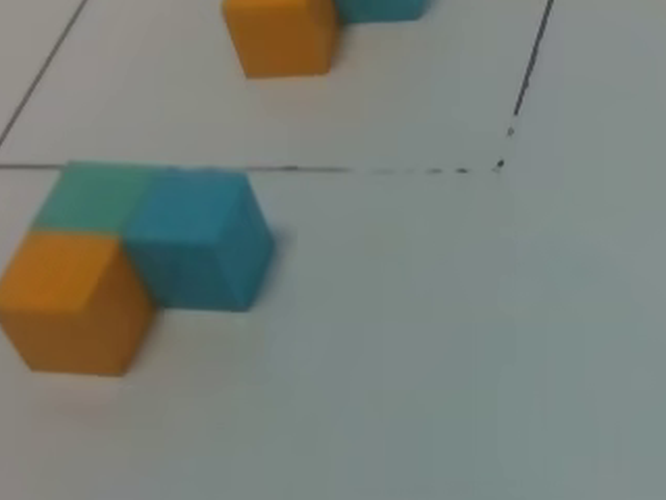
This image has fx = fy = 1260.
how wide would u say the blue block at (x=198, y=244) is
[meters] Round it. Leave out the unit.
0.06
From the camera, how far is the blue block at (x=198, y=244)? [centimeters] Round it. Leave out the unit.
45
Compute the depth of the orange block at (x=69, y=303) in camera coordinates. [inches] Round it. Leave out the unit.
17
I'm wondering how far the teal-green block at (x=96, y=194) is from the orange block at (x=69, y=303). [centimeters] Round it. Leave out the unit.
5
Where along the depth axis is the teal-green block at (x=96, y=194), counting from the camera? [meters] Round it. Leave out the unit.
0.47
